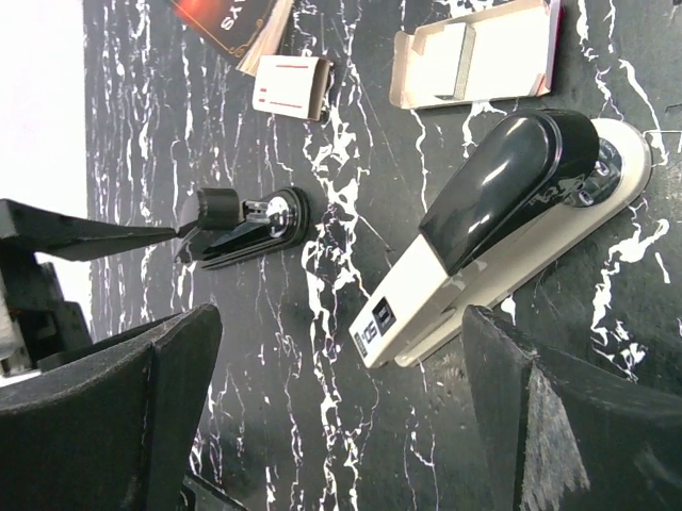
**Question:** I want to know how far point x=127, y=109 is from point x=428, y=357. Use m. Roughly is fine.
**Answer:** Roughly 0.53 m

**Question:** Range to point x=434, y=315 in m? Roughly is fine.
**Answer:** Roughly 0.20 m

**Question:** dist point x=236, y=103 to point x=434, y=315 in m? Roughly is fine.
**Answer:** Roughly 0.28 m

**Question:** Any idea how far point x=102, y=72 is from point x=1, y=261 in m? Roughly is fine.
**Answer:** Roughly 0.53 m

